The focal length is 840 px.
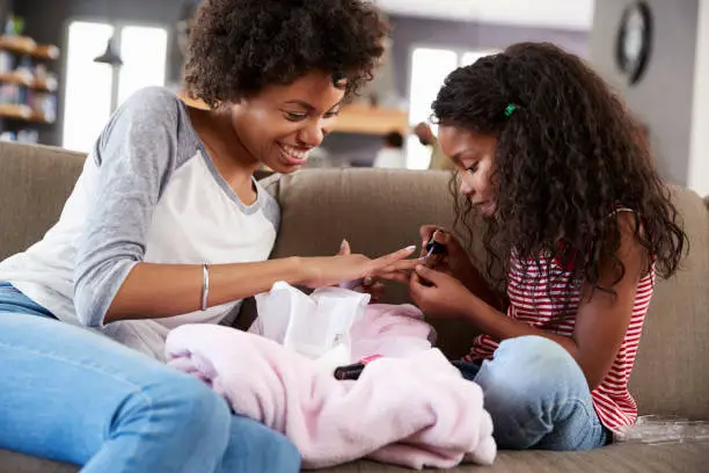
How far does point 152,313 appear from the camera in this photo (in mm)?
1268

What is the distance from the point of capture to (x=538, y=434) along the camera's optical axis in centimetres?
127

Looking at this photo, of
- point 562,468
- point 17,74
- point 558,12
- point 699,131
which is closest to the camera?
point 562,468

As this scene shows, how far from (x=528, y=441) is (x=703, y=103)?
14.3 ft

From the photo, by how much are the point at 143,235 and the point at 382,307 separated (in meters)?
0.50

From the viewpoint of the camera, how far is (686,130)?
5270 mm

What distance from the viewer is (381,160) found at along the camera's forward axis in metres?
5.67

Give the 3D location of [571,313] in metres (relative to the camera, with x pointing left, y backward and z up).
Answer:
(-0.38, -1.47, -0.13)

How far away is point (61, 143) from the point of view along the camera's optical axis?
9.84 metres

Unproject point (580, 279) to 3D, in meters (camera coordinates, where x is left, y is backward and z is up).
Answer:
(-0.38, -1.42, -0.07)

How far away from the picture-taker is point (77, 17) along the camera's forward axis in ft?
33.3

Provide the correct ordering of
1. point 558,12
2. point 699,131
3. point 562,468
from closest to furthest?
point 562,468, point 699,131, point 558,12

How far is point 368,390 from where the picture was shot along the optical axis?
44.2 inches

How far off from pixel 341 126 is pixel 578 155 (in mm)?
8946

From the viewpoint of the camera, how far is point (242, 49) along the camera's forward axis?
144 cm

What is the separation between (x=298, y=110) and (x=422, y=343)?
46 centimetres

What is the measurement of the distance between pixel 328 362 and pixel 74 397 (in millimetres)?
418

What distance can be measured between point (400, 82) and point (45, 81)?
448 centimetres

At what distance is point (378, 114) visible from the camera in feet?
33.4

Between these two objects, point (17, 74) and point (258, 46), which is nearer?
point (258, 46)

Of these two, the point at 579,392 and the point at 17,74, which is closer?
the point at 579,392

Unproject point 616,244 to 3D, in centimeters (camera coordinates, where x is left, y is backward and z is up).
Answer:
(-42, -134, -1)
